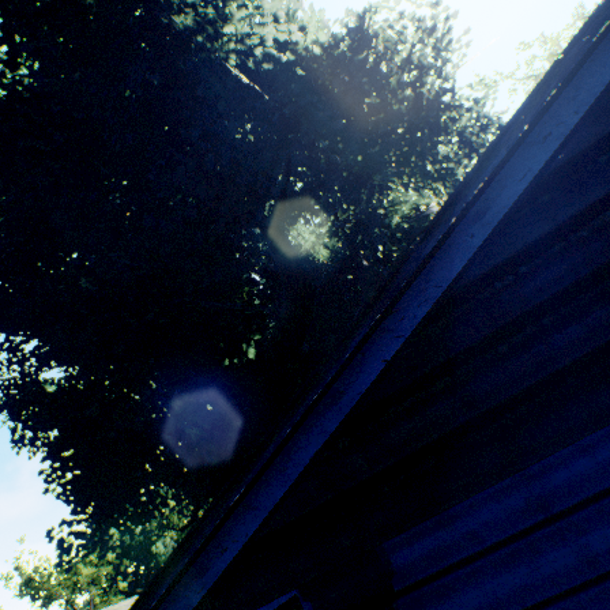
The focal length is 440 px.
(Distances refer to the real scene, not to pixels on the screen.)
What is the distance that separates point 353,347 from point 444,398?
70 centimetres

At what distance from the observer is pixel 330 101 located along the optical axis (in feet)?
48.6

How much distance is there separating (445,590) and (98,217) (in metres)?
17.2

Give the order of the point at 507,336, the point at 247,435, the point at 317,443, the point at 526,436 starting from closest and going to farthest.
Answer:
the point at 317,443 < the point at 526,436 < the point at 507,336 < the point at 247,435

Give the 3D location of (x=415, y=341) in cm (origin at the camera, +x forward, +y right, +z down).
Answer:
(246, 59, 20)

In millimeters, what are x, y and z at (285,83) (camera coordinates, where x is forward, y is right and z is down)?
(13455, -677, -6752)

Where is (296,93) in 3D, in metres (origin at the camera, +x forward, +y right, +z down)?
(13.73, -0.35, -6.58)

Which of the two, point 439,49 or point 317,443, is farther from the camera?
point 439,49

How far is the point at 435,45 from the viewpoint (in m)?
15.8

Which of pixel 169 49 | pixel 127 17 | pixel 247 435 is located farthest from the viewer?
pixel 247 435

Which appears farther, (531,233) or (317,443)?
(531,233)

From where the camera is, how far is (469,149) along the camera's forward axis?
1597 cm

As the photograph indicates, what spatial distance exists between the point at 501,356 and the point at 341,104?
13042 mm

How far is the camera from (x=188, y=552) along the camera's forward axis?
1.91 m

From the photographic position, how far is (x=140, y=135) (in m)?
11.0

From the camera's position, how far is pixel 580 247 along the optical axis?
232 cm

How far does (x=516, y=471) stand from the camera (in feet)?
6.96

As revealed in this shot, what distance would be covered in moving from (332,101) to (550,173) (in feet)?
44.8

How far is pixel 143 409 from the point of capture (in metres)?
15.9

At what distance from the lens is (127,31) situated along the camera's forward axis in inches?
332

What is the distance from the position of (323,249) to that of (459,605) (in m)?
21.4

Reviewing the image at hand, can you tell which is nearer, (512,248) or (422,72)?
(512,248)

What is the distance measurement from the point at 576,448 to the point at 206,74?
39.6 feet
